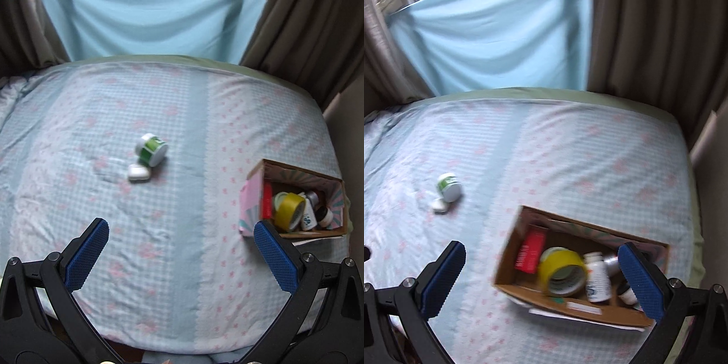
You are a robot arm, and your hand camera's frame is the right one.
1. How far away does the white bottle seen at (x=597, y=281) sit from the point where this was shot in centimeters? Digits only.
31.1
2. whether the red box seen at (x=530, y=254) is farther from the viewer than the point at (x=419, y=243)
Nope.
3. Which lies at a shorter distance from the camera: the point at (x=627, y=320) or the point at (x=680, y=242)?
point at (x=627, y=320)
